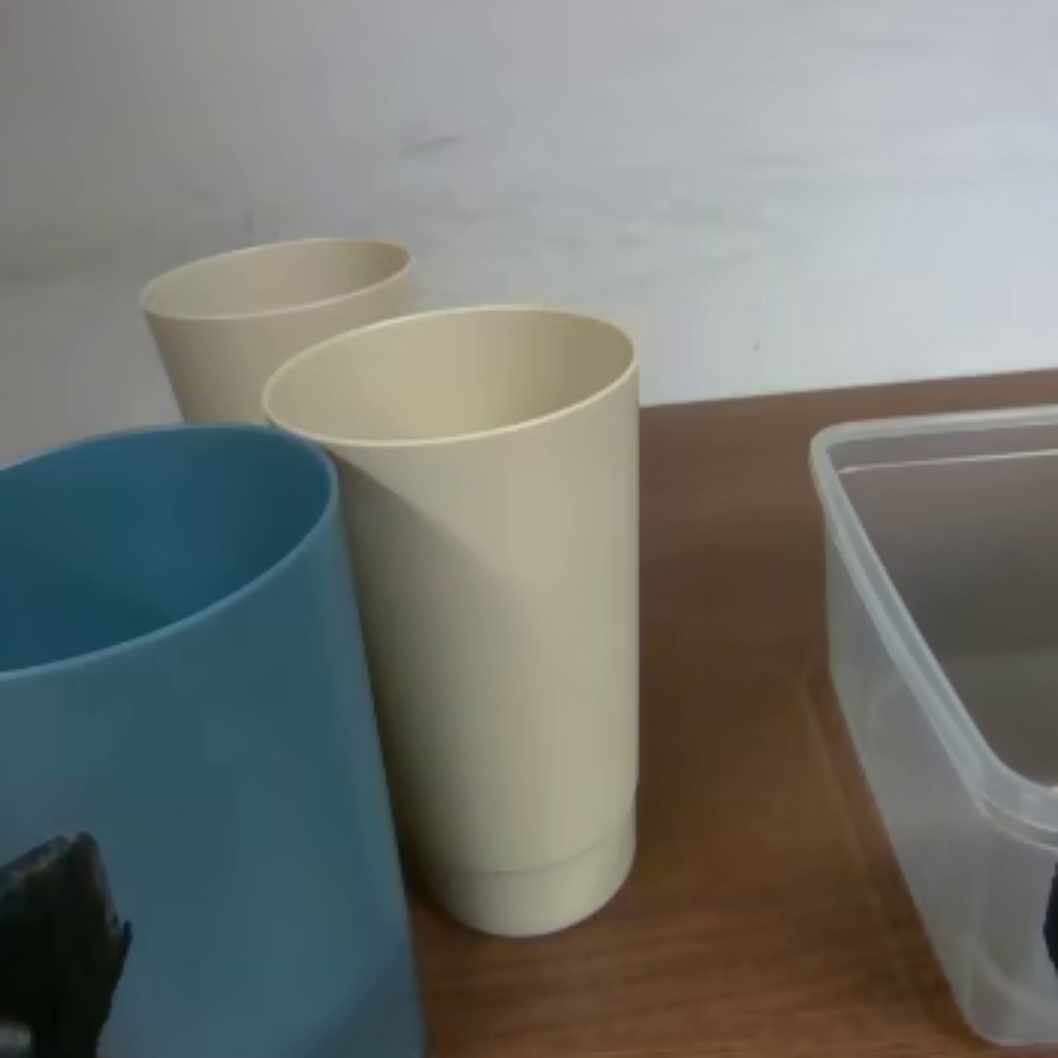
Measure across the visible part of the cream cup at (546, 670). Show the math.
True span ≈ 18.0 cm
Opposite edges: (428, 311), (617, 884)
Apparent span = sqrt((617 - 428)^2 + (884 - 311)^2) = 603 px
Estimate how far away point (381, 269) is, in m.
0.357
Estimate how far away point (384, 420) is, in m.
0.281
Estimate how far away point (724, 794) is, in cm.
33.7
